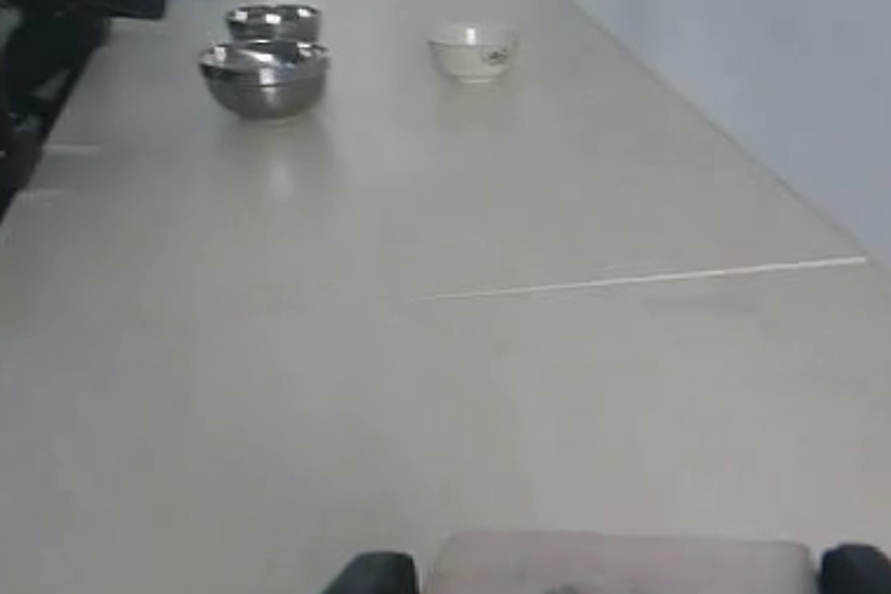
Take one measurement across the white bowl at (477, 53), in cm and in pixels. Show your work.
Real size ≈ 9.8 cm
Opposite edges: (432, 53), (515, 53)
Apparent size = 515 - 432 = 83 px
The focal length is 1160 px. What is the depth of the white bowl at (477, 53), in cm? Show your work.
Distance = focal length · real size / apparent size = 1160 · 9.8 / 83 = 137.0 cm
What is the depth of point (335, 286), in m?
0.876
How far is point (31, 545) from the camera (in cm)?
59.5
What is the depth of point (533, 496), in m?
0.637
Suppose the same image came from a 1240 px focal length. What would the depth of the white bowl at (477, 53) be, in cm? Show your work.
Distance = focal length · real size / apparent size = 1240 · 9.8 / 83 = 146.4 cm
